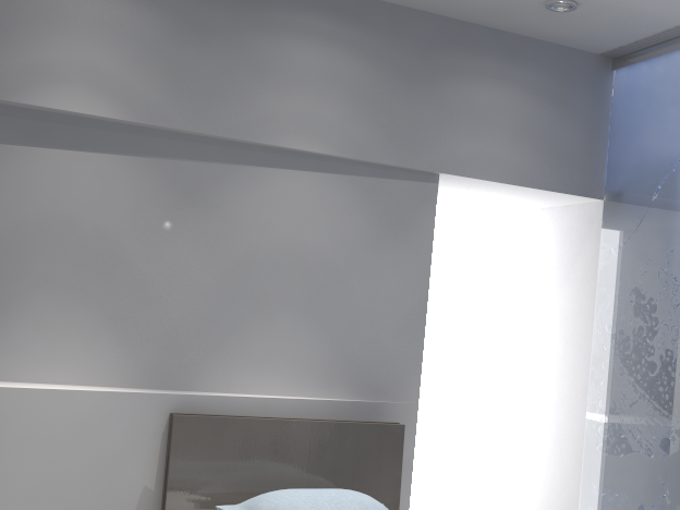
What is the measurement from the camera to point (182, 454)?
3942 millimetres

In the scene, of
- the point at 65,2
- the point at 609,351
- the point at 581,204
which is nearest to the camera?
the point at 65,2

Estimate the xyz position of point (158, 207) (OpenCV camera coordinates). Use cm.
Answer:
(-77, -20, 416)

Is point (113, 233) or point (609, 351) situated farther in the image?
point (609, 351)

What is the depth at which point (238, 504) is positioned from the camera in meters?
4.01

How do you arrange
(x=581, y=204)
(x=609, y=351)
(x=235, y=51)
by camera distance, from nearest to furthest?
(x=235, y=51), (x=609, y=351), (x=581, y=204)

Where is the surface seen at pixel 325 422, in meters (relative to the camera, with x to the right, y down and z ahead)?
(-0.06, 0.72, 4.16)

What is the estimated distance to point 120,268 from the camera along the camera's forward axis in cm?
410

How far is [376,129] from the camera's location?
447 cm

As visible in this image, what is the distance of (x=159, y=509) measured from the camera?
400 cm

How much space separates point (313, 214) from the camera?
4.40 m

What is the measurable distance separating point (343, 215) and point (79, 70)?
1291mm

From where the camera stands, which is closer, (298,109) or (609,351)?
(298,109)

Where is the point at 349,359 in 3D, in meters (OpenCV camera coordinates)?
(0.04, 0.48, 4.44)

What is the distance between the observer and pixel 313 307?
4.39 m

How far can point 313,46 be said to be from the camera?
4.36 metres

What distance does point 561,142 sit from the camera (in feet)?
15.9

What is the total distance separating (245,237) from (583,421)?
2014mm

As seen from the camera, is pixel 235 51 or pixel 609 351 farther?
pixel 609 351

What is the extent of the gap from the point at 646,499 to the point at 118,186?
273cm

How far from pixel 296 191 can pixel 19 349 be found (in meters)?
1.34

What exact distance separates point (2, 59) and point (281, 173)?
4.01ft

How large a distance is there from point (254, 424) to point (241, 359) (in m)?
0.34
